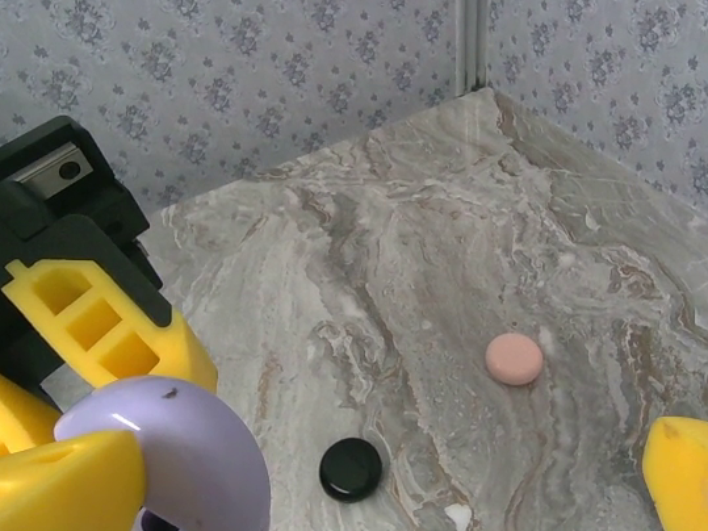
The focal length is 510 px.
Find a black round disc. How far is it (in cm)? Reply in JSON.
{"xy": [352, 465], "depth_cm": 39.5}
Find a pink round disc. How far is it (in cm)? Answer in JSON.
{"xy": [512, 354], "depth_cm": 45.2}
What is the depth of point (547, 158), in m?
0.687
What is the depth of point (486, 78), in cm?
87.1
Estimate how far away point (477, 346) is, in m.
0.484
